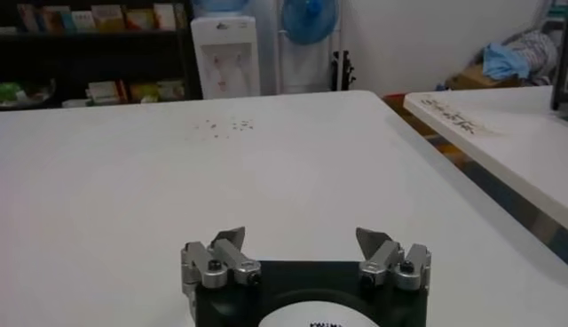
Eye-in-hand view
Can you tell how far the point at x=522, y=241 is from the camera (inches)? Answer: 10.6 inches
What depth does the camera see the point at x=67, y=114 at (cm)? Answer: 58.9 centimeters
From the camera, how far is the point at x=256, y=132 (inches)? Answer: 19.1 inches
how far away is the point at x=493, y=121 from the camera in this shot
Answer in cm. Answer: 39.4 centimeters
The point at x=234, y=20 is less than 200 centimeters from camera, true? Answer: yes
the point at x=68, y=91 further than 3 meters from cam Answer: no
